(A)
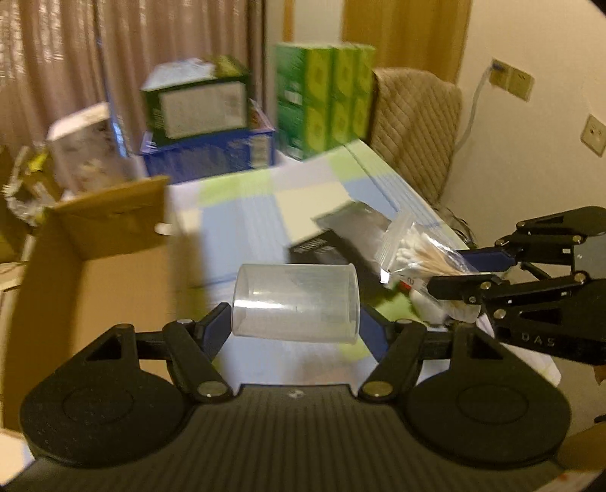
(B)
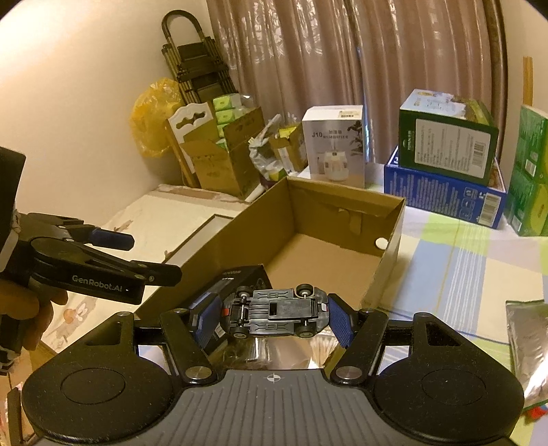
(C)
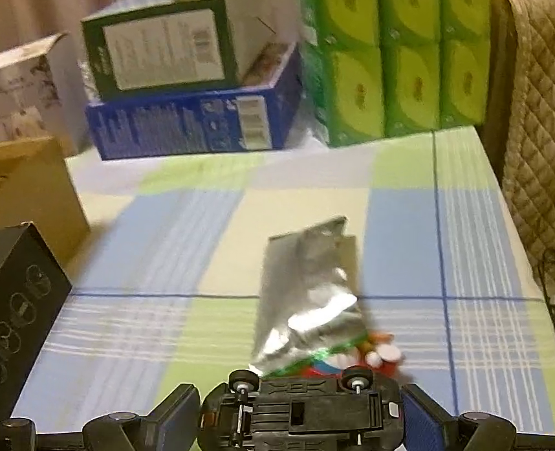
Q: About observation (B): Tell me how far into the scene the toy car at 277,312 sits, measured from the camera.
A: 12.9 cm
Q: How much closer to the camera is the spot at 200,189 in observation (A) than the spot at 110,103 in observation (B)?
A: 60.9 cm
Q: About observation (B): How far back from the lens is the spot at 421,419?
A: 3.6 cm
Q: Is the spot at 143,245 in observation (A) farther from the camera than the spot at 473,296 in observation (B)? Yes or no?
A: Yes
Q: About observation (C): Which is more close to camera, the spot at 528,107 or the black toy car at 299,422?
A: The black toy car at 299,422
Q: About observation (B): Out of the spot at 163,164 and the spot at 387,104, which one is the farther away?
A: The spot at 163,164
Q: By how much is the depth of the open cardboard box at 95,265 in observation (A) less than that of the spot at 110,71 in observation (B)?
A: 67.9 cm
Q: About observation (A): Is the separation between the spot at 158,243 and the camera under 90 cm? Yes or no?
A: Yes
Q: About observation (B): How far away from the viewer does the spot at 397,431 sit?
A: 3.6 cm
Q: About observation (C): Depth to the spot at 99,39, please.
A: 57.9 cm
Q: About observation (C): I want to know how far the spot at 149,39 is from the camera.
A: 57.2 cm
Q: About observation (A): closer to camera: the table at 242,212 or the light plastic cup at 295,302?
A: The light plastic cup
